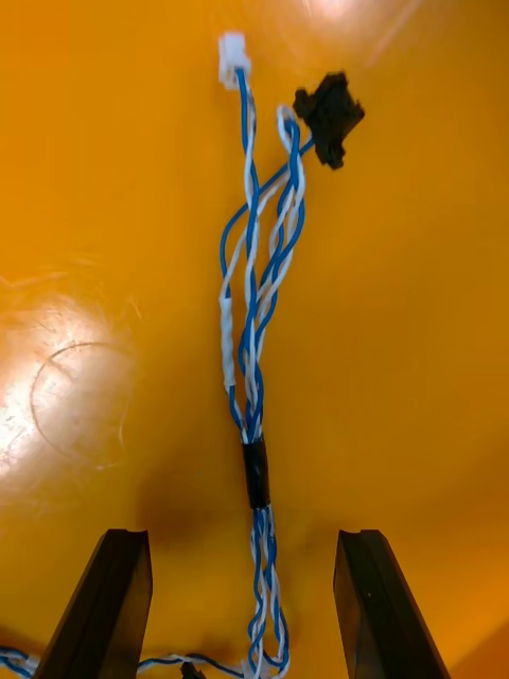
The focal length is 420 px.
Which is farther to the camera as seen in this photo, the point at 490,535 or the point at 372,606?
the point at 490,535

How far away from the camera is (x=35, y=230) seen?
8.9 centimetres

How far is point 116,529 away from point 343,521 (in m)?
0.058

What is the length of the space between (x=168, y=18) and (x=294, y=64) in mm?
25

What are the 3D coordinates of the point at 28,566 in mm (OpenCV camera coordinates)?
(-59, 62, 113)

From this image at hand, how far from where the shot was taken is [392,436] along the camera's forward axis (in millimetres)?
104

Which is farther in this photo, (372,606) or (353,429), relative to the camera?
(353,429)

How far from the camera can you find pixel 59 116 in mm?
83

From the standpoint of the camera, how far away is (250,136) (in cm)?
8.2

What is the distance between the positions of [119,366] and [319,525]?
6.7 cm

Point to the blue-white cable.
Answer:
(256, 350)

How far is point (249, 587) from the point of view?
0.116 metres

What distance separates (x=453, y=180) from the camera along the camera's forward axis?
88 millimetres

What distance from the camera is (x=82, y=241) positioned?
0.089 metres

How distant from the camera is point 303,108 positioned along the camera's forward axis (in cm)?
7.7

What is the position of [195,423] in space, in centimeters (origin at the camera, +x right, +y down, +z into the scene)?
(-1.2, 2.1, 10.2)

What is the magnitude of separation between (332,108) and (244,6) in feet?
0.089
